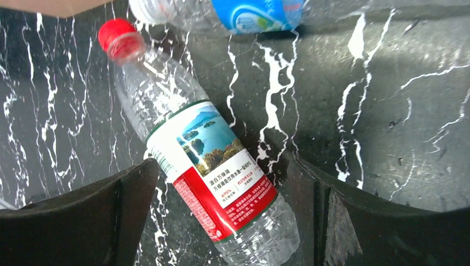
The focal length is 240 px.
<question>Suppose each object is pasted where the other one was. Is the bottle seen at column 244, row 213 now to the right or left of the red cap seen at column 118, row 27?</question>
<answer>Left</answer>
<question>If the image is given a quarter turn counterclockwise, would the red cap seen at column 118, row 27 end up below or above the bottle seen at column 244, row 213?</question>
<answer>Below</answer>
